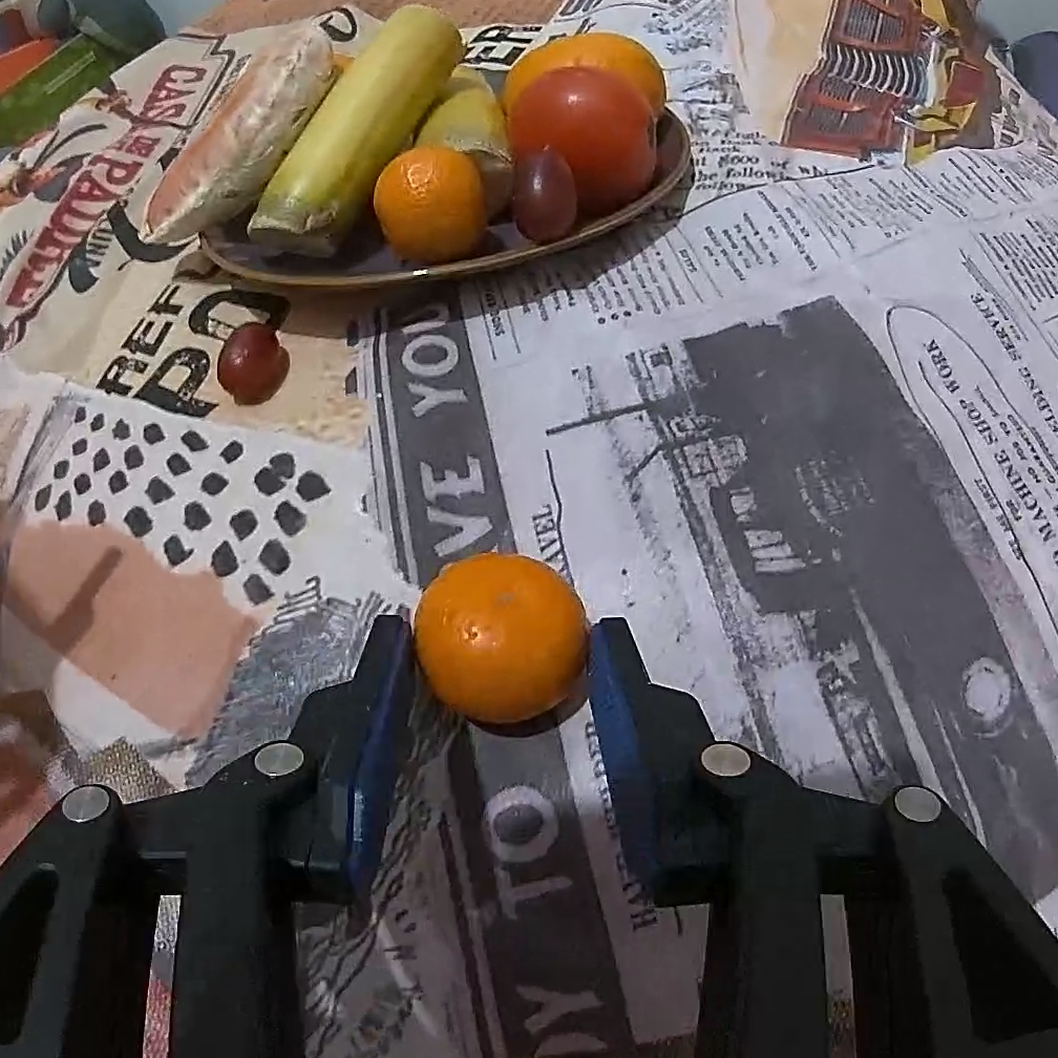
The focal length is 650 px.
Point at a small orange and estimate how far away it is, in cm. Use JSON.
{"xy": [500, 649], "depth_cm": 11.2}
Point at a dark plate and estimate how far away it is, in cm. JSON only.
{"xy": [597, 212], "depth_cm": 19.2}
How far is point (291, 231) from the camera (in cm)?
18.5
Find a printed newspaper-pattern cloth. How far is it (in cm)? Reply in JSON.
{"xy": [880, 375], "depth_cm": 15.4}
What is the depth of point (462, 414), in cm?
17.2
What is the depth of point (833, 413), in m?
0.152
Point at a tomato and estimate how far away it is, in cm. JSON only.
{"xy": [583, 121], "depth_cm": 17.0}
